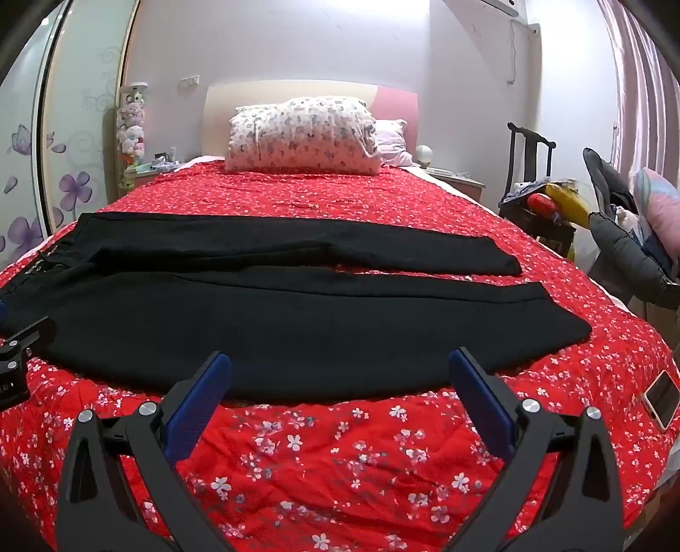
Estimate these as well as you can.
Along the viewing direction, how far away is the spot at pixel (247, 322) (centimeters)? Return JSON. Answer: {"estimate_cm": 21.3}
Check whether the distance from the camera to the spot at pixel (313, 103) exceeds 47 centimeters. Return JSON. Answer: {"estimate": true}
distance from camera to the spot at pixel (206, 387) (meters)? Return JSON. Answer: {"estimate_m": 0.080}
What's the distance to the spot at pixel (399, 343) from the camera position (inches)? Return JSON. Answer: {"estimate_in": 8.0}
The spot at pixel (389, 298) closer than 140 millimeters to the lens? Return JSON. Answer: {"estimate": false}
